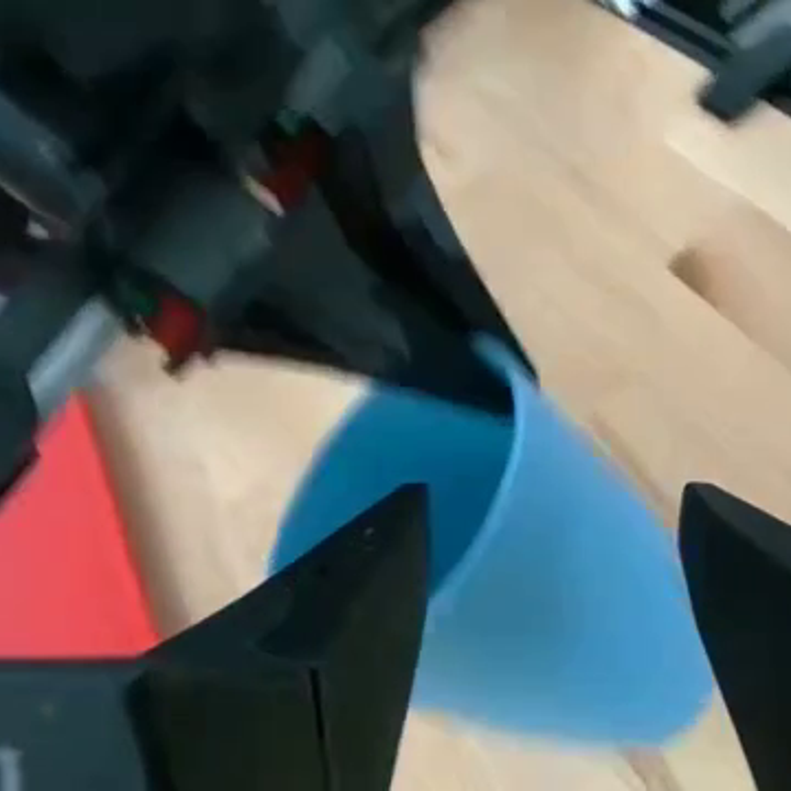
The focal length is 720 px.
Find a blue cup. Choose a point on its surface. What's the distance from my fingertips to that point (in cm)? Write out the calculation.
Where the fingertips would meet: at (560, 527), depth ~ 11.0 cm
Blue cup: at (563, 658), depth ~ 14.6 cm
Forward = object depth - fingertip depth = 14.6 - 11.0 = 3.6 cm
Right of the fingertips ~ 0.4 cm
Down from the fingertips ~ 3.3 cm
Total distance = sqrt(forward**2 + right**2 + down**2) = sqrt(3.6**2 + 0.4**2 + 3.3**2) = 4.9 cm
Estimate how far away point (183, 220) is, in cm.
11.7
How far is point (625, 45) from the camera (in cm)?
37.6
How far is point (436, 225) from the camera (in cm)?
15.1
